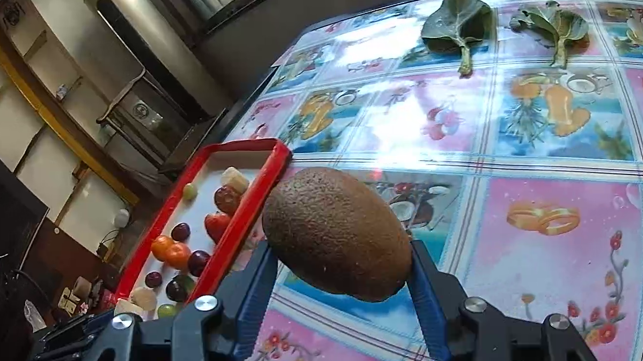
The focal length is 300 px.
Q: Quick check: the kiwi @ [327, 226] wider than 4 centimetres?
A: Yes
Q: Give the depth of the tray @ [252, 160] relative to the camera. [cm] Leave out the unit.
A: 38.6
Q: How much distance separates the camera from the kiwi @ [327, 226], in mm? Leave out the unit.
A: 101
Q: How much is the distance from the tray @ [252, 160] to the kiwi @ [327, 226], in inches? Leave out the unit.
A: 12.1
